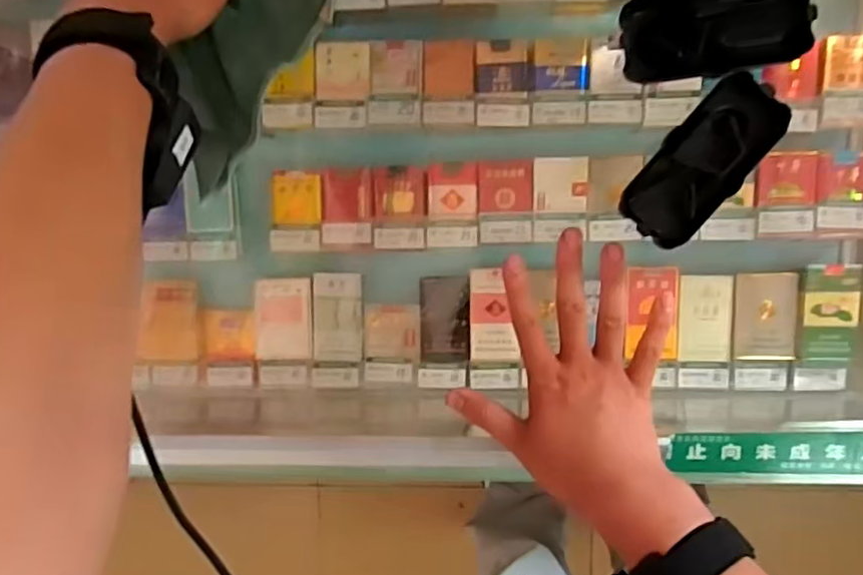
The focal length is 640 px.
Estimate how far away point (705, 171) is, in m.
0.386
